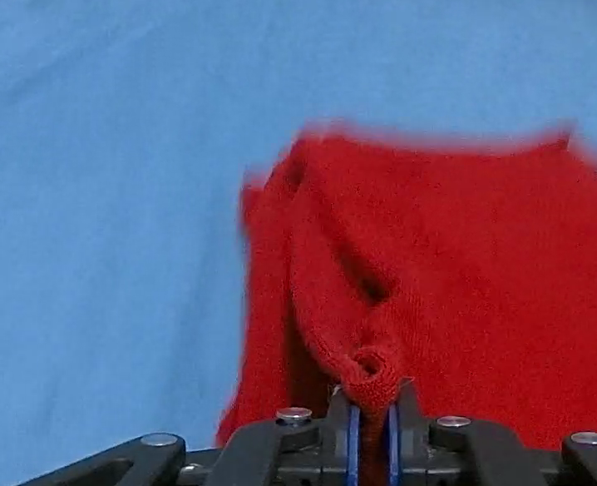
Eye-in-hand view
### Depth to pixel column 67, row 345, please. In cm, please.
Around 23 cm.

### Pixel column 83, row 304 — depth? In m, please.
About 0.24 m from the camera.

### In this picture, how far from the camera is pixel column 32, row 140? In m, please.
Somewhere near 0.33 m.

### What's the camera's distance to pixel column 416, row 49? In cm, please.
I'd estimate 54 cm.

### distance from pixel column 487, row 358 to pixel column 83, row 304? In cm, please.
I get 16 cm.

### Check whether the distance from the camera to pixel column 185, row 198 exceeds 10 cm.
yes

